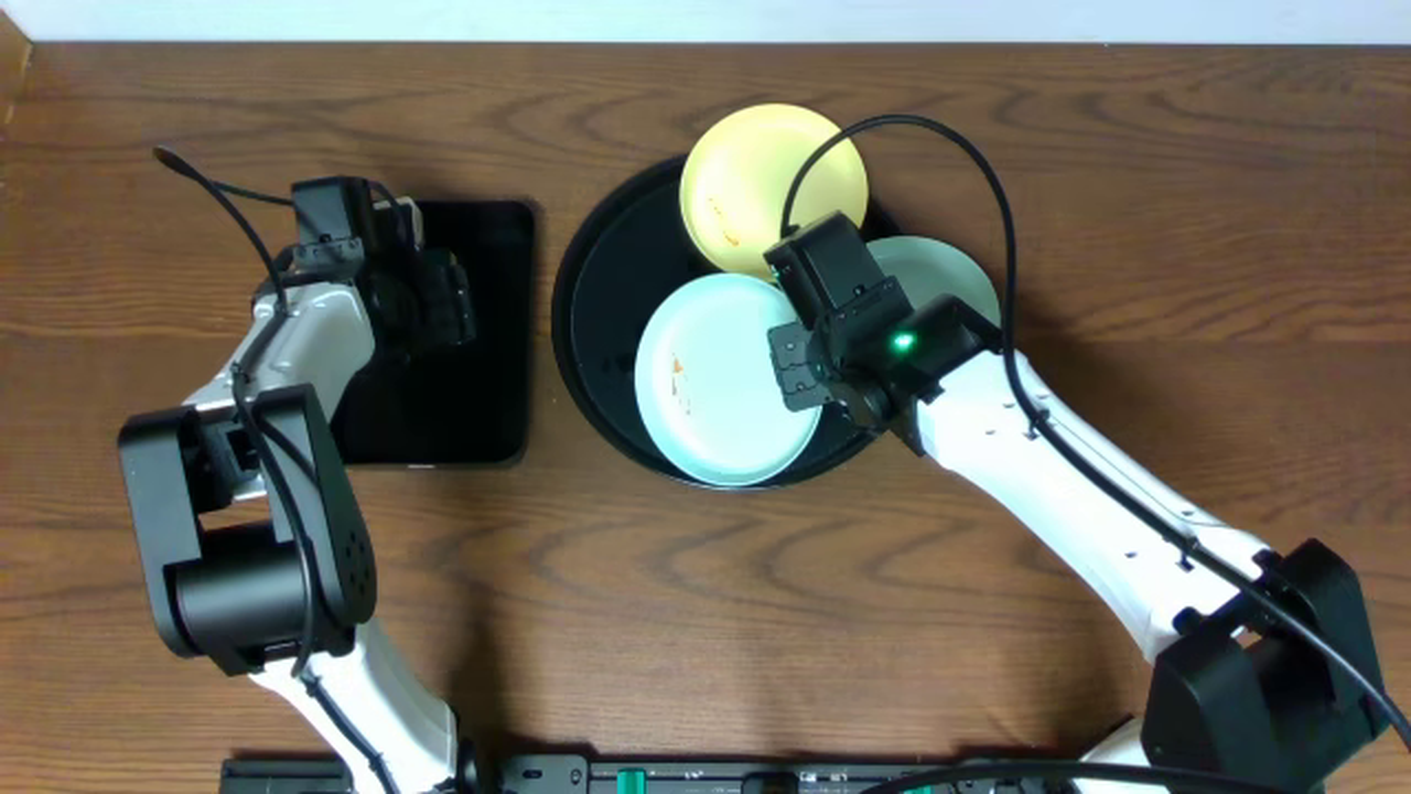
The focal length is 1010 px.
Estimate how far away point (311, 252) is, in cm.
73.6
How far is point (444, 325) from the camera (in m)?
0.861
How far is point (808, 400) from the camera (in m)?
0.746
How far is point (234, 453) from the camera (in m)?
0.517
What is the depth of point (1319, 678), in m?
0.456
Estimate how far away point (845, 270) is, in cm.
61.2
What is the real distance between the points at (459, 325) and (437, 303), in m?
0.026
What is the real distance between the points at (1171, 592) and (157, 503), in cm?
47.0
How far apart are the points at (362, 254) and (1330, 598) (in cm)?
63.3
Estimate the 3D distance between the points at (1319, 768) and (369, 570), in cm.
46.9
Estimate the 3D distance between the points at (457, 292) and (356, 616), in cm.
42.8
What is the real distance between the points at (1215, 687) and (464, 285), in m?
0.668
